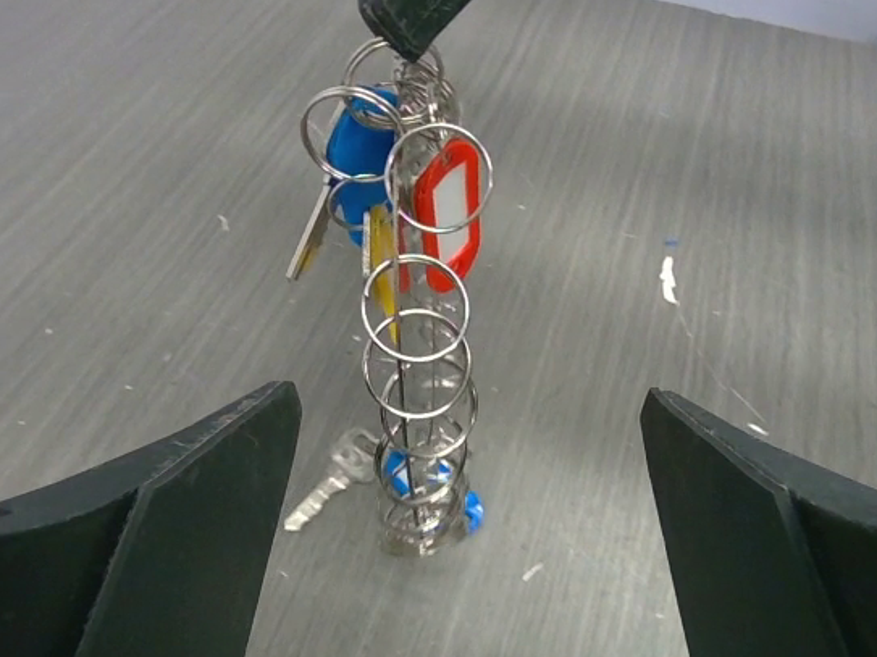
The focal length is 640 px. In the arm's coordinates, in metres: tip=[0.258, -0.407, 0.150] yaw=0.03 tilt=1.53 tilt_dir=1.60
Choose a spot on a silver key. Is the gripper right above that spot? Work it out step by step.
Silver key: at (351, 467)
Going straight down, the gripper lands at: (474, 564)
Error right in the picture ≈ -0.054 m
Error up in the picture ≈ 0.040 m
Picture right, in the arm's axes = (cos(yaw), sin(yaw)) = (cos(0.03), sin(0.03)) = (1.000, 0.030)
Picture up, in the arm's axes = (-sin(yaw), cos(yaw)) = (-0.030, 1.000)
Move = error right · picture right + error up · picture up = -0.054 · (1.000, 0.030) + 0.040 · (-0.030, 1.000) = (-0.055, 0.038) m
Target = tip + move = (0.258, -0.407) + (-0.055, 0.038) = (0.203, -0.369) m
Length of the move = √((-0.055)² + 0.038²) = 0.067 m
Lined up (within 0.02 m)? 0.067 ≥ 0.02, so no
